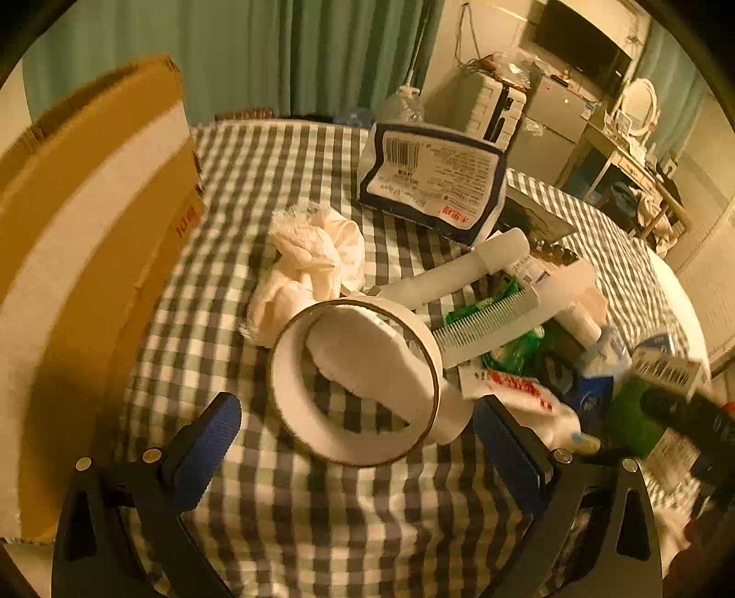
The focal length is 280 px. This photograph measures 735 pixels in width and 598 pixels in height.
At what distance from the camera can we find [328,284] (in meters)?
0.15

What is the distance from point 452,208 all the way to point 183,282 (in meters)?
0.20

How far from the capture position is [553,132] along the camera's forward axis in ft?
3.30

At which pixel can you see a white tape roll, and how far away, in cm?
[354,382], 14.8 cm

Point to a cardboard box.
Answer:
(92, 258)

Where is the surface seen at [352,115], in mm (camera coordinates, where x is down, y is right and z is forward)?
(-1038, -20, 1214)

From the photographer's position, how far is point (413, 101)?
102.4cm

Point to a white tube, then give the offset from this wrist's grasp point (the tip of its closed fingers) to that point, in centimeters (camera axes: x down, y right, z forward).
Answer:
(368,359), offset (-1.2, 0.6, 1.3)

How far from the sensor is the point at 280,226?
164 millimetres

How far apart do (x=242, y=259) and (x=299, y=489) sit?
15.4cm

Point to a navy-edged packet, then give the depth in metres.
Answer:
[432, 180], 0.198 metres

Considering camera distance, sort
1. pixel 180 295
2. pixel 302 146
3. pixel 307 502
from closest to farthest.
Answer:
pixel 307 502 < pixel 180 295 < pixel 302 146

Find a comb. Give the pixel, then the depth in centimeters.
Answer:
(487,318), 16.5 centimeters

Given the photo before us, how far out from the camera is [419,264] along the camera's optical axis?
0.682 feet

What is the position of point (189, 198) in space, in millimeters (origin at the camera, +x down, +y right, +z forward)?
(-86, -124, 171)

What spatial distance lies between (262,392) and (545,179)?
1.85 m

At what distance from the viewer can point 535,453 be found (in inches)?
2.49

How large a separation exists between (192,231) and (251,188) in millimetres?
67

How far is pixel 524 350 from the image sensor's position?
0.16 metres

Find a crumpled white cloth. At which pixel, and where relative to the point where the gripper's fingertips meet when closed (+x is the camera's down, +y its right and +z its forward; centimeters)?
(313,262), offset (-6.3, -2.4, 2.3)

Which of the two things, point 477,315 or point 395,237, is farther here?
point 395,237

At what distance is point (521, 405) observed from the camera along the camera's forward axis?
116mm

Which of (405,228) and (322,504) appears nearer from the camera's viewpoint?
(322,504)
